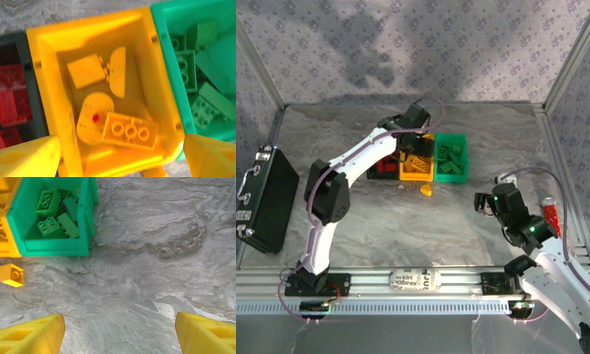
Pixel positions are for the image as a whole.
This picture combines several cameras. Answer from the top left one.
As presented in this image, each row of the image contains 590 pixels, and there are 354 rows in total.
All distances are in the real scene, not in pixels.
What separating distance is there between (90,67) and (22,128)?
0.130m

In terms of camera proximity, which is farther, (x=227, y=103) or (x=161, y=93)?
(x=227, y=103)

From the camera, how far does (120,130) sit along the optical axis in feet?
0.539

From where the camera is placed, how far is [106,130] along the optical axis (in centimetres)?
16.4

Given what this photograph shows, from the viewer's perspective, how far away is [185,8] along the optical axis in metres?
0.149

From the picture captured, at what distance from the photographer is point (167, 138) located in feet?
0.524

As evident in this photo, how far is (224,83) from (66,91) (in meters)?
0.207

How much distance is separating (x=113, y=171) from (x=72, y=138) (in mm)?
60

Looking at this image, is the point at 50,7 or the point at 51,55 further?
the point at 50,7

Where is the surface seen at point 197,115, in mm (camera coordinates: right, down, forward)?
(96, 33, 178)

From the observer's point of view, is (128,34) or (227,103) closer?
(128,34)

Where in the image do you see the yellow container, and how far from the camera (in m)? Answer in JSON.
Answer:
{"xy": [42, 92], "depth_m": 0.129}

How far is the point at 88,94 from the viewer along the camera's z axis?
204mm

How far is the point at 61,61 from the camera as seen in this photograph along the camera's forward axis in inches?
7.29

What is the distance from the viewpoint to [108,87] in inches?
8.16

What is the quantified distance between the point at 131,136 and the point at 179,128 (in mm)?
53

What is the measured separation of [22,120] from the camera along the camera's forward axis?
0.586ft

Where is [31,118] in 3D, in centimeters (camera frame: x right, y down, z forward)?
(-11.4, 3.9, 18.5)
